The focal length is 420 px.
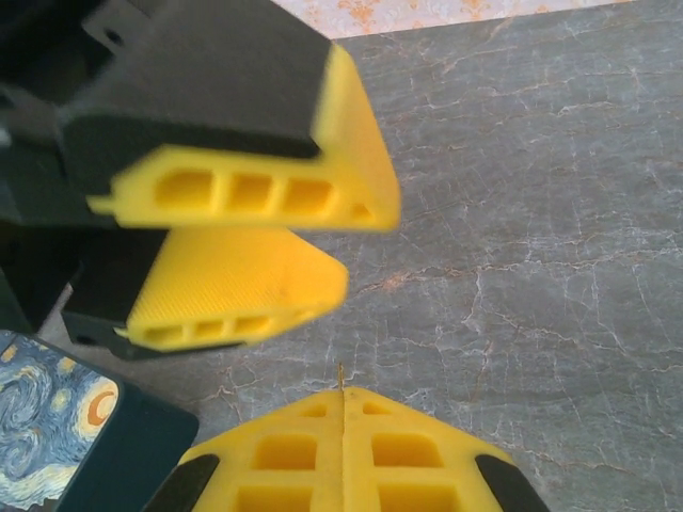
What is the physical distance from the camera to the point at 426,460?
2.84 inches

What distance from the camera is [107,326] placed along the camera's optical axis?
0.11m

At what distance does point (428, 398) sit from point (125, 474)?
19.0cm

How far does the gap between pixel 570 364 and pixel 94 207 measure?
0.25m

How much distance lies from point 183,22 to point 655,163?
329mm

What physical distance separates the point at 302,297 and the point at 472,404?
0.17 metres

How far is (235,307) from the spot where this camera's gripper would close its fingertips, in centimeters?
4.4

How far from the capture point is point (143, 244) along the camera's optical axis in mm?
119

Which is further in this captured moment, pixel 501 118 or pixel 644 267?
pixel 501 118

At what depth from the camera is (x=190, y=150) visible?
0.07 metres

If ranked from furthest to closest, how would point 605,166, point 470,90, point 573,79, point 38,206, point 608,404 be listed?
point 470,90
point 573,79
point 605,166
point 608,404
point 38,206

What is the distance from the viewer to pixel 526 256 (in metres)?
0.28

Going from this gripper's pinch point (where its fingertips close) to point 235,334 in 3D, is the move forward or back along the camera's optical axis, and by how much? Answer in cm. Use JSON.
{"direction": "forward", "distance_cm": 3.1}

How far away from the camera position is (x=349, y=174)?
0.258ft

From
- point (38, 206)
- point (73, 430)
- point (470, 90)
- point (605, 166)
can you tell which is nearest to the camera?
point (38, 206)

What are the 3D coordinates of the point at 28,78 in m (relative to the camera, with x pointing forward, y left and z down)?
(0.072, 0.055, -0.030)

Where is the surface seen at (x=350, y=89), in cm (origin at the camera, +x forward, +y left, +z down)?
(8.5, -0.1, -3.3)

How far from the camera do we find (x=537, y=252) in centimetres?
28.4

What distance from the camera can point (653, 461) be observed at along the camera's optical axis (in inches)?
7.91

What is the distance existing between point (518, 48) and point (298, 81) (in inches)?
16.56

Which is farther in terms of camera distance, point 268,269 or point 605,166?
point 605,166

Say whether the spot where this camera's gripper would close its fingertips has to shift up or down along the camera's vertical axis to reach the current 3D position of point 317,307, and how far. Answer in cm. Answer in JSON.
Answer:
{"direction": "up", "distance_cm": 1.8}

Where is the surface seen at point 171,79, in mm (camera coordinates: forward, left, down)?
(64, 27, -27)

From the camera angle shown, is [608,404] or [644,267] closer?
[608,404]

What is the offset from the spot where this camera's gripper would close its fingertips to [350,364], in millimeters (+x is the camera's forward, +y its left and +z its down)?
(194, -3, 42)

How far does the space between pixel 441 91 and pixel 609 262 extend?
0.795 feet

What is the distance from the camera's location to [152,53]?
0.07 metres
